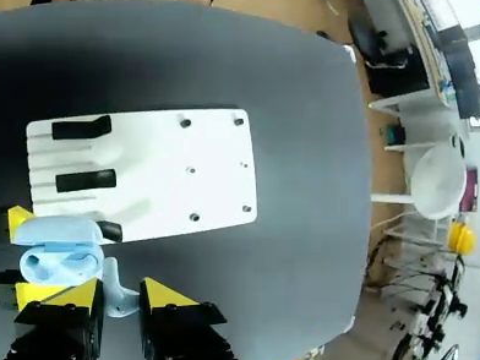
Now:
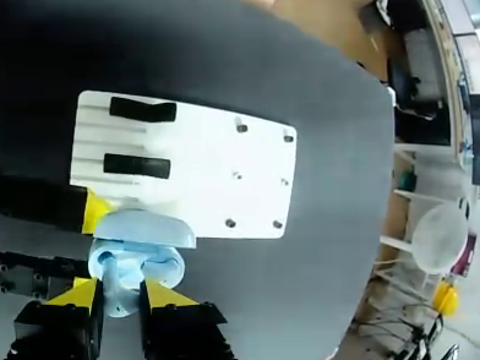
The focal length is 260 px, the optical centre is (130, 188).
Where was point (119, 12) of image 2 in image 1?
[51, 43]
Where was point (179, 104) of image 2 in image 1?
[114, 115]
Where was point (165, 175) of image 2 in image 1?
[113, 184]
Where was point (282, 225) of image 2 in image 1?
[251, 209]
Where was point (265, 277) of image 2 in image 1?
[248, 264]
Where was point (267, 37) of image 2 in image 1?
[199, 29]
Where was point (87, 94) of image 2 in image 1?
[33, 125]
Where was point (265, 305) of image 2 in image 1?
[256, 292]
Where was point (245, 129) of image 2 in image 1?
[189, 123]
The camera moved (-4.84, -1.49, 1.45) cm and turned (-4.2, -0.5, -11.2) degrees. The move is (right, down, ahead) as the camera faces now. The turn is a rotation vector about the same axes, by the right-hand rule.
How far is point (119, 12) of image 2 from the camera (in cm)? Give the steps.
Same point in image 1: (51, 43)
Lens distortion: too large to triangulate
Depth by eye ~ 27.5 cm
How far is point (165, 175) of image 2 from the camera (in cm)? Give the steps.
Same point in image 1: (113, 184)
Lens distortion: small
With the camera's turn undone = (113, 184) rotated by (4.2, 0.5, 11.2) degrees = (118, 162)
Shift in x = 118 - 165 = -47 px
Pixels from centre = 118 - 130 = -12 px
Depth = (focal length * move right - pixels from centre * move ahead) / shift = (260 * (-4.84) - (-12) * 1.45) / (-47) = (-1258.4 - (-17.4)) / (-47) = -1241 / (-47) = 26.4 cm
